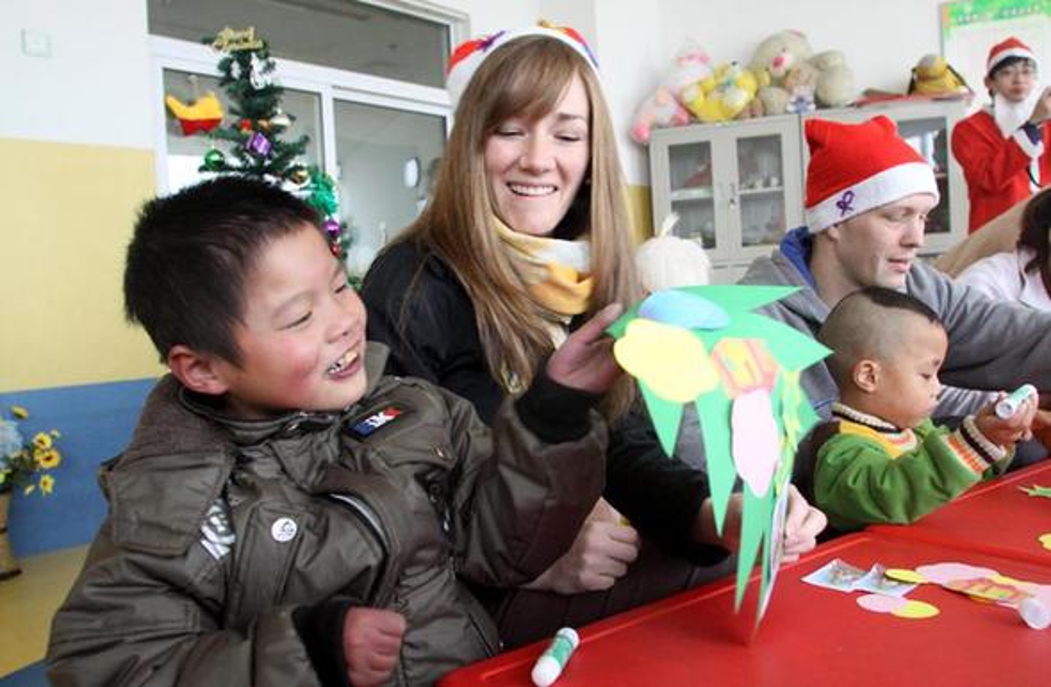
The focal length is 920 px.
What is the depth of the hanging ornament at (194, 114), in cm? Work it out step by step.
Opposite edges: (166, 110), (224, 110)
True size ≈ 21.9 cm
Size in the image = 224 - 166 = 58 px
Distance from the camera = focal length * true size / size in the image = 920 * 21.9 / 58 = 347.4 cm
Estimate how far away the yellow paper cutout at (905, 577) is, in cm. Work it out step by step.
Opposite edges: (883, 573), (927, 580)
True size ≈ 4.5 cm
Size in the image = sqrt((927 - 883)^2 + (580 - 573)^2) = 45 px
Distance from the camera = focal length * true size / size in the image = 920 * 4.5 / 45 = 92.0 cm
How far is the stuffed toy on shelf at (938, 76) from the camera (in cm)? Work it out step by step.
Opposite edges: (907, 90), (970, 90)
True size ≈ 37.7 cm
Size in the image = 970 - 907 = 63 px
Distance from the camera = focal length * true size / size in the image = 920 * 37.7 / 63 = 550.5 cm
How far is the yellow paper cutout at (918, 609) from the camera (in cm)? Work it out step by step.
Opposite edges: (895, 607), (939, 612)
True size ≈ 4.1 cm
Size in the image = sqrt((939 - 895)^2 + (612 - 607)^2) = 44 px
Distance from the camera = focal length * true size / size in the image = 920 * 4.1 / 44 = 85.7 cm
